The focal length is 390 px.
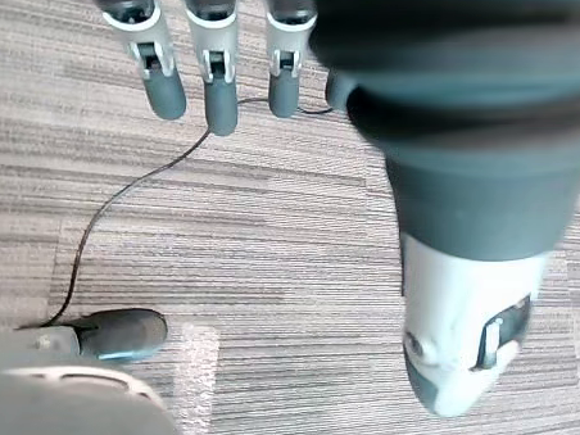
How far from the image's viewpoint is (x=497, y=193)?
66 millimetres

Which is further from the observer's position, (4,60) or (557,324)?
(557,324)

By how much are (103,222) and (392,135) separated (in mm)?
577

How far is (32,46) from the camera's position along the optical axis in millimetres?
561

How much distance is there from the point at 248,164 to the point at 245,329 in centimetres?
26.3

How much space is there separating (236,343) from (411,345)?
1.782 feet

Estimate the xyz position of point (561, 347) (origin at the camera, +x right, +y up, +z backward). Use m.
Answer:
(0.550, -0.262, -0.812)

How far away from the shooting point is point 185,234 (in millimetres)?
599

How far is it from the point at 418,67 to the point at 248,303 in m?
0.586

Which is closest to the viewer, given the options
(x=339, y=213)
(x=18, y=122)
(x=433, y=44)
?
(x=433, y=44)

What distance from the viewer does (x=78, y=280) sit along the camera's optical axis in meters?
0.551

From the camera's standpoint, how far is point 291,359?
0.631 m

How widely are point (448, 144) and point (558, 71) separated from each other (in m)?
0.018

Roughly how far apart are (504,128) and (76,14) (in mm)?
705

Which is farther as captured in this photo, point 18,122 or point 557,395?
point 557,395

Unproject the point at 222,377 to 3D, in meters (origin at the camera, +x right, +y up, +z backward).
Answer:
(-0.103, -0.241, -0.598)

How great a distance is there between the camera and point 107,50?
59.2 centimetres

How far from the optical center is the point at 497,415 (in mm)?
741

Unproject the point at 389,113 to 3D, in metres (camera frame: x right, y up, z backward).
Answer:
(0.018, 0.019, -0.071)

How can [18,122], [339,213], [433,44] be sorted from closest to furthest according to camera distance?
[433,44], [18,122], [339,213]

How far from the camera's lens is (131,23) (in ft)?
0.367

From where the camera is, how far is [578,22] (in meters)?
0.052

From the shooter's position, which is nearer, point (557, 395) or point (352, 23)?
point (352, 23)
